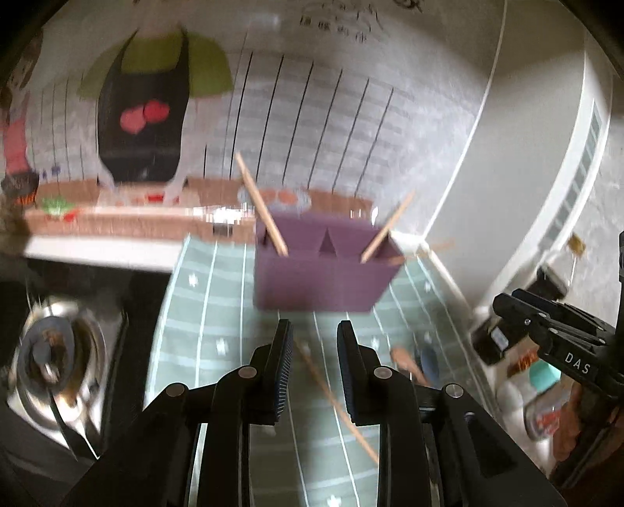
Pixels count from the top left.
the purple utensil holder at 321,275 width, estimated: 15.7 cm
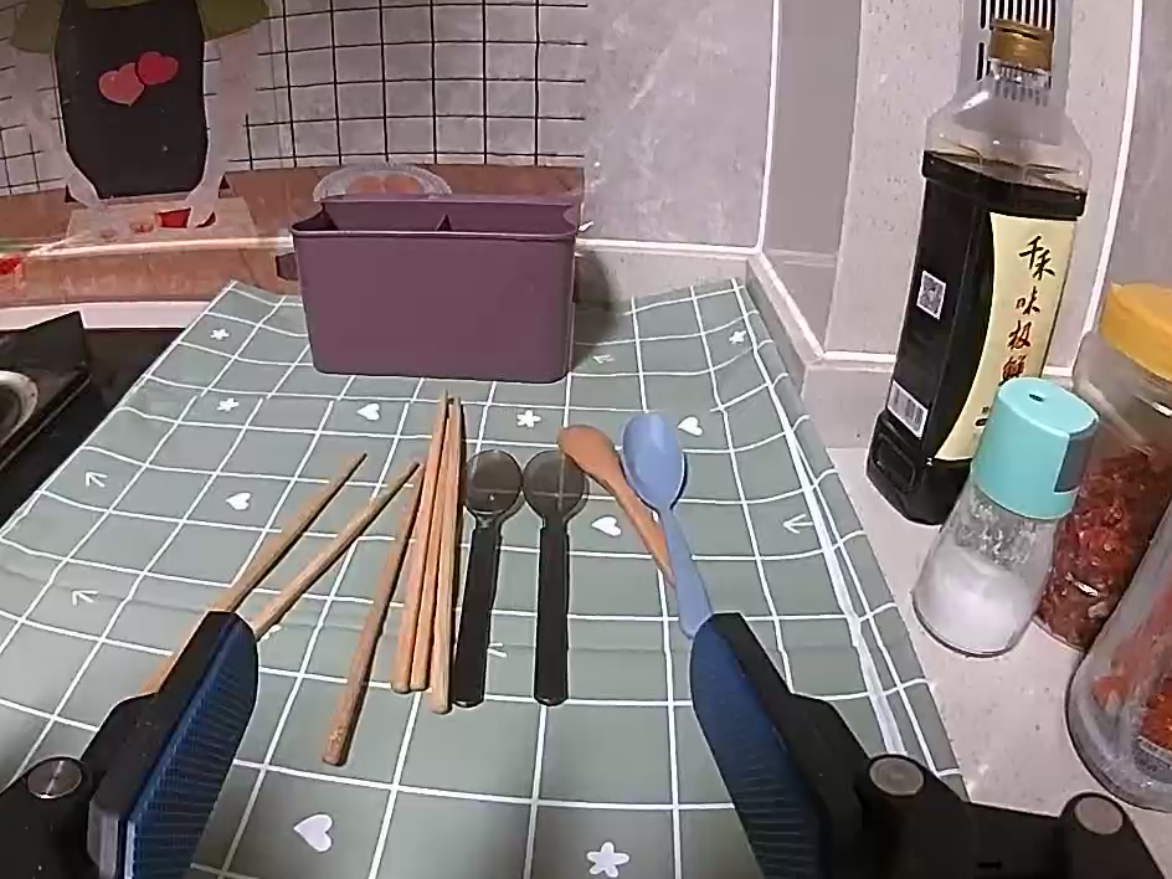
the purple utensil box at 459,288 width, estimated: 18.1 cm
